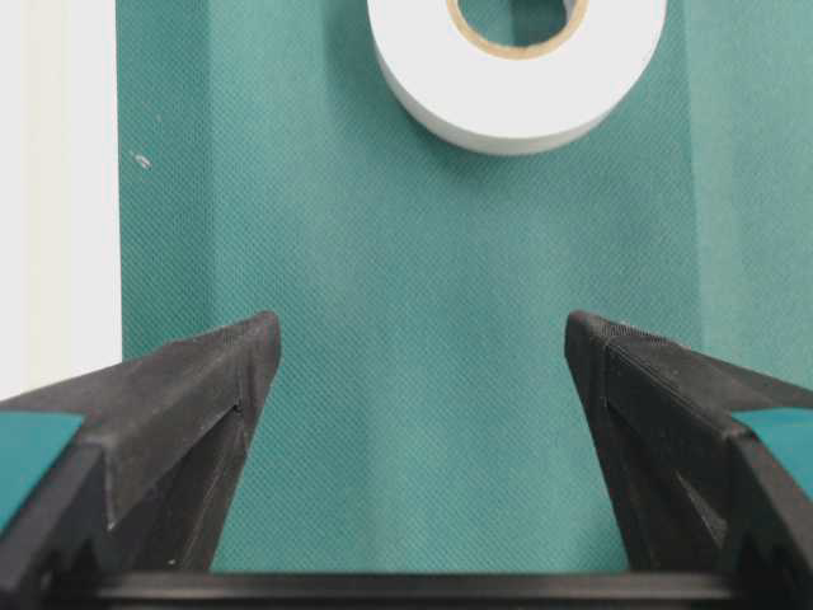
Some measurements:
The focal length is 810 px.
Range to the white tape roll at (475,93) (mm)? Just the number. 200
